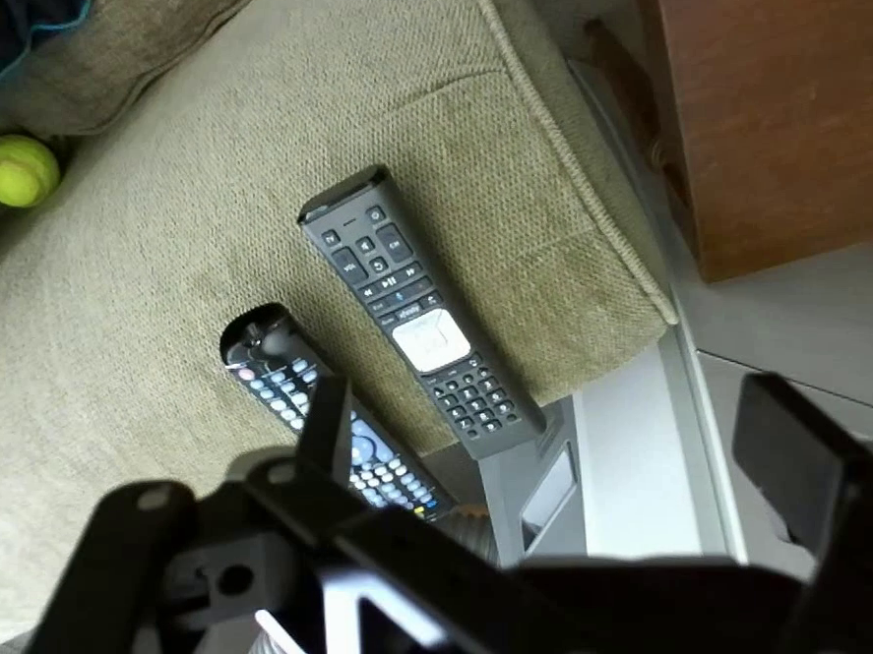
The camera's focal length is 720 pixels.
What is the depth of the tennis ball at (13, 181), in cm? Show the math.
Real size ≈ 6.4 cm
Opposite edges: (2, 205), (35, 139)
Size in the image = √((35 - 2)² + (205 - 139)²) = 74 px
Depth = focal length · real size / size in the image = 720 · 6.4 / 74 = 62.3 cm
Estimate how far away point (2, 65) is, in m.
0.534
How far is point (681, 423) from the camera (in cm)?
46.1
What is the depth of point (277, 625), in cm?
11.3
